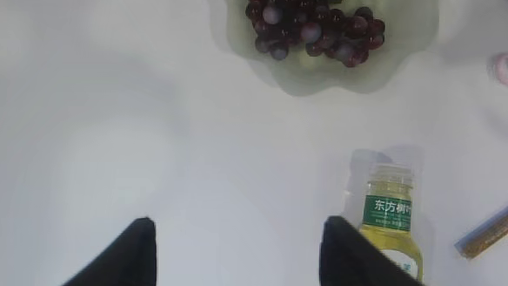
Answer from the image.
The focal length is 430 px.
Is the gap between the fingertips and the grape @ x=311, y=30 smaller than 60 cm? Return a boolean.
true
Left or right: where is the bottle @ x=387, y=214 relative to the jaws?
right
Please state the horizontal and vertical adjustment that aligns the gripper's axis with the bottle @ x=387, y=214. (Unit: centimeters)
right 13.6 cm; down 13.1 cm
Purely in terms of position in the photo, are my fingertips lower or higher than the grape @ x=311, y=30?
lower
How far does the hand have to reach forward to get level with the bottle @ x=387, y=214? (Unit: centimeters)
23.1 cm
